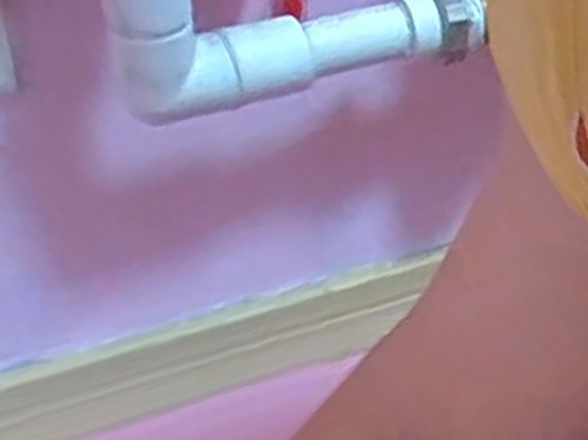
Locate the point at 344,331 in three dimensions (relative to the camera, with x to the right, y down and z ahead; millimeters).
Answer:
(40, 89, 754)

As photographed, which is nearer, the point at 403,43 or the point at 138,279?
the point at 403,43

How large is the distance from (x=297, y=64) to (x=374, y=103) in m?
0.144

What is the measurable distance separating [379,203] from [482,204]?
1.308 feet

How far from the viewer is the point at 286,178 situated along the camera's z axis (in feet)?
2.219

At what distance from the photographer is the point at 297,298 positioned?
0.732 m

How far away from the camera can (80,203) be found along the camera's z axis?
2.108 ft

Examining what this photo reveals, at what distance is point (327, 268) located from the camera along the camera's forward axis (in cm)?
73.0

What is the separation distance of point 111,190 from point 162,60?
6.77 inches

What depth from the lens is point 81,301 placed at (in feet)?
2.232

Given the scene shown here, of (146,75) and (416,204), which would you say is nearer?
(146,75)

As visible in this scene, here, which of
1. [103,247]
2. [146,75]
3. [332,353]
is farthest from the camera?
[332,353]

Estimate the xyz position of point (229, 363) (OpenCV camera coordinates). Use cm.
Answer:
(-4.9, 10.9, 72.8)

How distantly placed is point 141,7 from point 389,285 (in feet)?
1.174

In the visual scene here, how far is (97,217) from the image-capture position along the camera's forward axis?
653 mm

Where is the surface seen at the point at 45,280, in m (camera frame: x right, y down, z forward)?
(-0.167, 0.042, 0.667)

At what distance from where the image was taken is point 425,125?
2.256 feet

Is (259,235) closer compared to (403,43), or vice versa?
(403,43)

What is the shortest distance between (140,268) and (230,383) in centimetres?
12.3

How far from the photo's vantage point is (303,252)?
716 mm

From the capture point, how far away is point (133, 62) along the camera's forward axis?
48.6 centimetres

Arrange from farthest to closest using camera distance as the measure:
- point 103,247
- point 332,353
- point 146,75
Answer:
point 332,353 → point 103,247 → point 146,75
